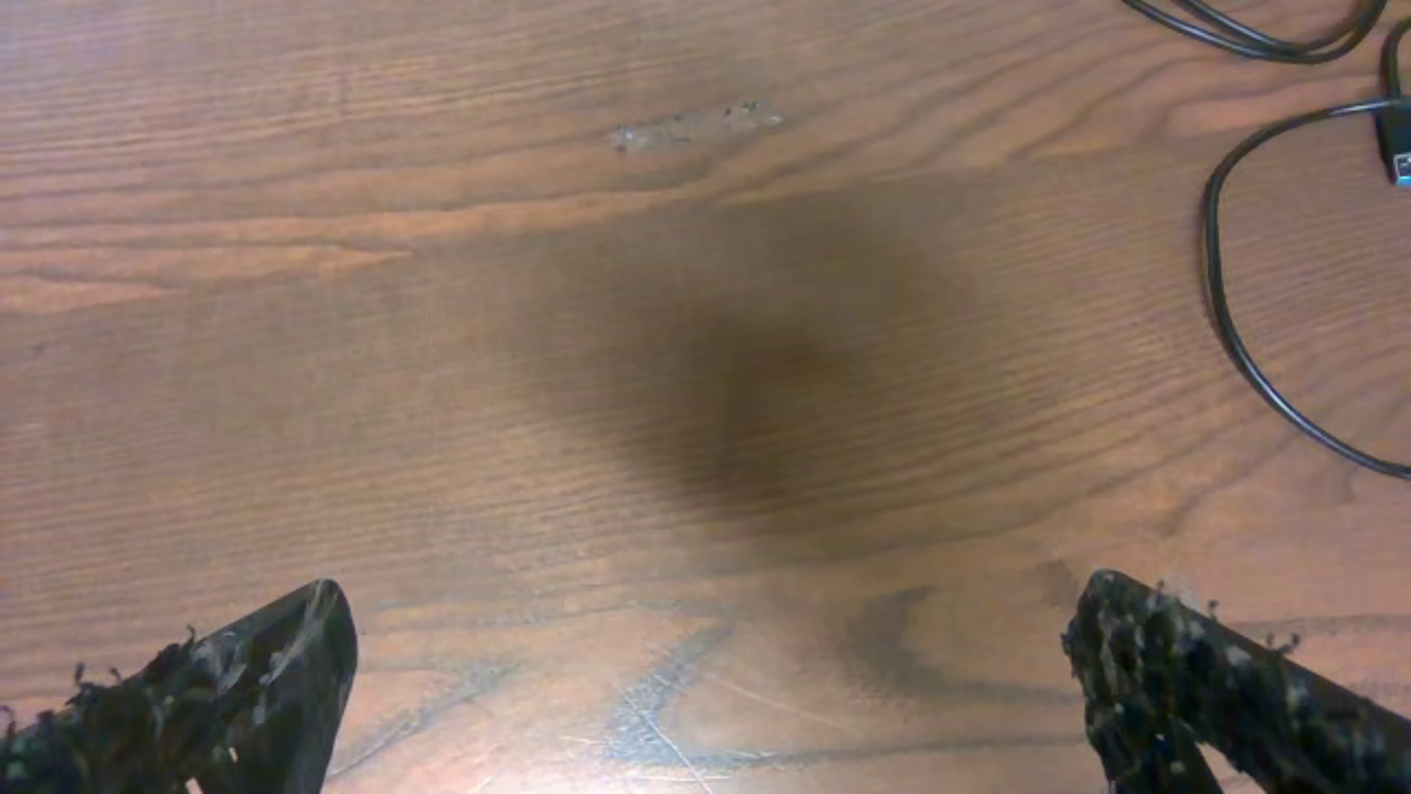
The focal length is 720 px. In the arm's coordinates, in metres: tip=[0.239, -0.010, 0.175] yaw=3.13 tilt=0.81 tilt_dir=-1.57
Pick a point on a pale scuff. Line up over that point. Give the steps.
Pale scuff: pixel (695, 129)
Spot straight below the gripper: (702, 672)
Error right in the picture ≈ -0.006 m
Error up in the picture ≈ 0.243 m
Picture right, in the arm's axes = (cos(yaw), sin(yaw)) = (cos(3.13), sin(3.13)) = (-1.000, 0.012)
Picture up, in the arm's axes = (-sin(yaw), cos(yaw)) = (-0.012, -1.000)
Move = error right · picture right + error up · picture up = -0.006 · (-1.000, 0.012) + 0.243 · (-0.012, -1.000) = (0.003, -0.243) m
Target = tip + move = (0.239, -0.010) + (0.003, -0.243) = (0.242, -0.253) m
Distance to move = √(0.003² + (-0.243)²) = 0.243 m
Lined up already (within 0.02 m)? 0.243 ≥ 0.02, so no
